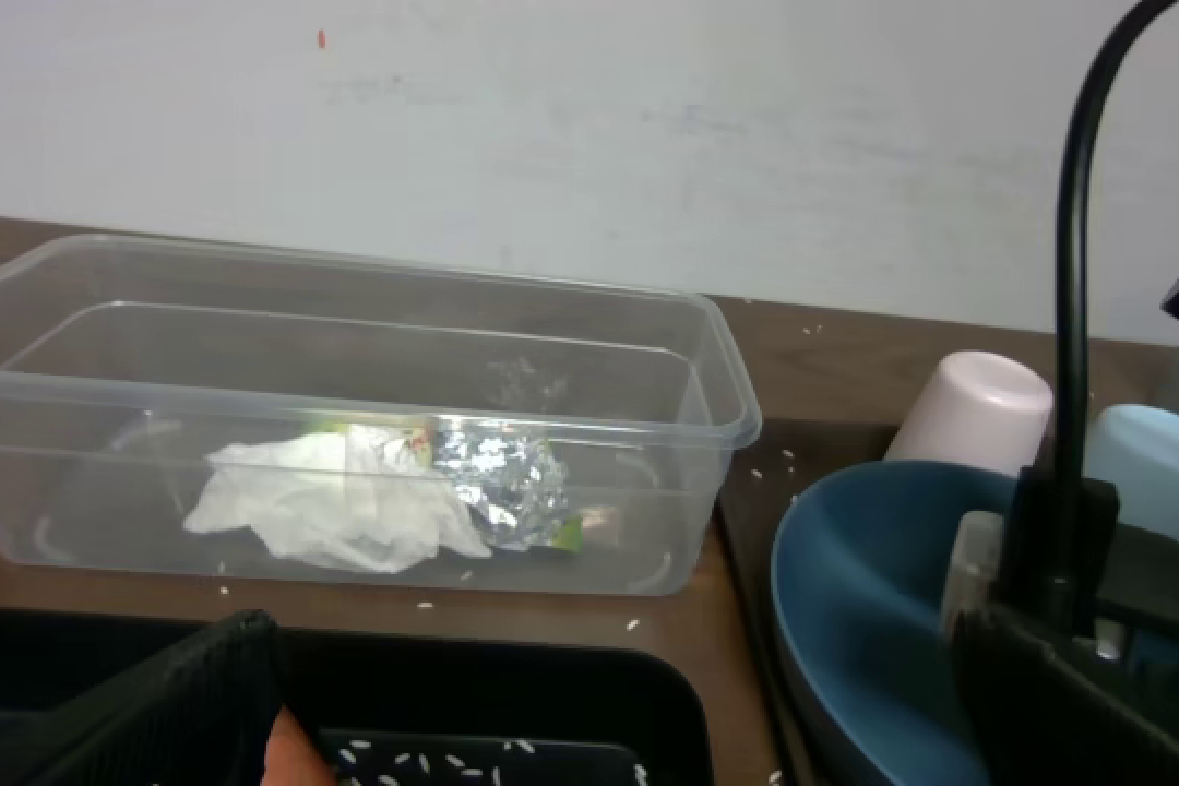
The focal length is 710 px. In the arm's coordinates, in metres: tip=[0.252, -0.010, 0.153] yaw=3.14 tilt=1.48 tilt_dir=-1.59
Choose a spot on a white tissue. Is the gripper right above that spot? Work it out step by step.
White tissue: pixel (335, 494)
Spot straight below the gripper: below the picture
Error right in the picture: about -0.093 m
Error up in the picture: about 0.146 m
Picture right, in the arm's axes = (cos(yaw), sin(yaw)) = (cos(3.14), sin(3.14)) = (-1.000, 0.002)
Picture up, in the arm's axes = (-sin(yaw), cos(yaw)) = (-0.002, -1.000)
Move = error right * picture right + error up * picture up = -0.093 * (-1.000, 0.002) + 0.146 * (-0.002, -1.000) = (0.093, -0.146) m
New position = tip + move = (0.252, -0.010) + (0.093, -0.146) = (0.345, -0.156) m
Distance to move = sqrt(0.093^2 + (-0.146)^2) = 0.173 m
Lined up (within 0.02 m)? 0.173 >= 0.02, so no
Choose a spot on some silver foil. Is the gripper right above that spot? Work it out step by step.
Silver foil: pixel (503, 470)
Spot straight below the gripper: below the picture
Error right in the picture: about -0.031 m
Error up in the picture: about 0.149 m
Picture right, in the arm's axes = (cos(yaw), sin(yaw)) = (cos(3.14), sin(3.14)) = (-1.000, 0.002)
Picture up, in the arm's axes = (-sin(yaw), cos(yaw)) = (-0.002, -1.000)
Move = error right * picture right + error up * picture up = -0.031 * (-1.000, 0.002) + 0.149 * (-0.002, -1.000) = (0.031, -0.149) m
New position = tip + move = (0.252, -0.010) + (0.031, -0.149) = (0.283, -0.159) m
Distance to move = sqrt(0.031^2 + (-0.149)^2) = 0.152 m
Lined up (within 0.02 m)? 0.152 >= 0.02, so no
